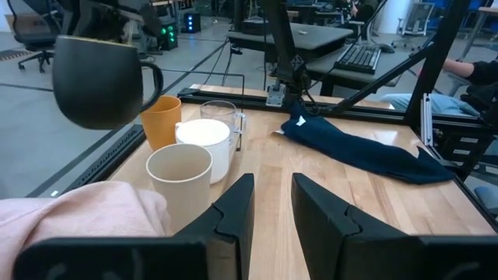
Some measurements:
(1) Straight-line distance, gripper fingertips to the orange cup at (x=161, y=116)? In centimeters, please.
Solution: Distance from the fingertips to the orange cup at (x=161, y=116): 38.2 cm.
(2) Is 66 cm more than the distance from the fingertips to the beige cup at (x=179, y=164)?
Solution: yes
(3) Does the end effector have to travel left to line up with the pink cloth at (x=106, y=209)?
Solution: yes
(4) What distance along the pointing axis separates the jaws from the pink cloth at (x=106, y=209)? In centimeters, please.
Solution: The pink cloth at (x=106, y=209) lies ahead of the gripper tips, along the gripper axis, by 6.3 cm.
(5) In camera terms, does the TCP go up or down to point at the pink cloth at (x=106, y=209)?
Solution: To point right at the pink cloth at (x=106, y=209), the image-frame shift for the gripper is down.
